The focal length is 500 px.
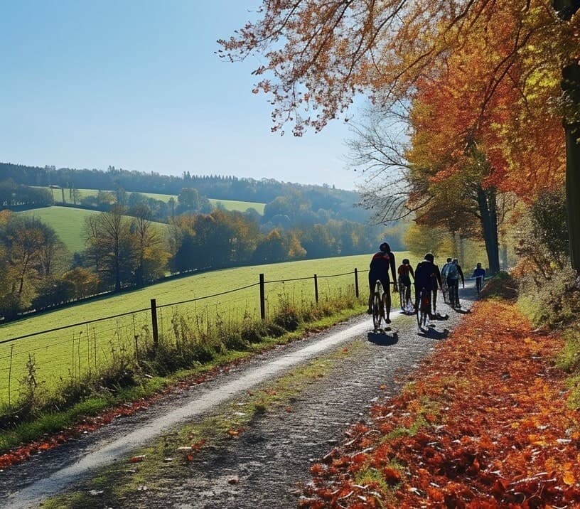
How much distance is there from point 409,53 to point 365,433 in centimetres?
819

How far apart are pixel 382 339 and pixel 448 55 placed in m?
6.80

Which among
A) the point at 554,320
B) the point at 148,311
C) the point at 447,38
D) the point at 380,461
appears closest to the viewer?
the point at 380,461

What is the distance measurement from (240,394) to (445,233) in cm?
4850

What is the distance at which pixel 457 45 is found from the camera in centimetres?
1004

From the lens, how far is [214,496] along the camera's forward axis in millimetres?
4453

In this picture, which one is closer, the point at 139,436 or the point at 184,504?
the point at 184,504

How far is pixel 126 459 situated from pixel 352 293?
16.1 metres

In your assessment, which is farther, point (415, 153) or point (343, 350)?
point (415, 153)

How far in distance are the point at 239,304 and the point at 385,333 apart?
2767 cm

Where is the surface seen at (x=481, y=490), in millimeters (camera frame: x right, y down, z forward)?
(1546, 1908, 4023)

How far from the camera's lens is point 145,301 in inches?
2127

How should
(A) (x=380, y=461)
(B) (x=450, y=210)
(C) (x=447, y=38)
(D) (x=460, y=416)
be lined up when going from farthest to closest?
(B) (x=450, y=210) → (C) (x=447, y=38) → (D) (x=460, y=416) → (A) (x=380, y=461)

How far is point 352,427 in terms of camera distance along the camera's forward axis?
6.09m

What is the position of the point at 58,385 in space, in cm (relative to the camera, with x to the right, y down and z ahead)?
(-393, 223, 847)

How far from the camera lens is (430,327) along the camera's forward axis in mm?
14133

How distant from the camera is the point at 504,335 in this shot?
39.8 ft

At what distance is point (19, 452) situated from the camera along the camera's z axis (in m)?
6.23

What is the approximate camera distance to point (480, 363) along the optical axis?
9.07 m

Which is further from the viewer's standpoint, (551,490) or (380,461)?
(380,461)

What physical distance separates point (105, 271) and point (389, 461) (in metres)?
71.5

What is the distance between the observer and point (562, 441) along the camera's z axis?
4.67m

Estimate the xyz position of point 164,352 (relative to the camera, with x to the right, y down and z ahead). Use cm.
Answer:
(-259, 201, 1027)
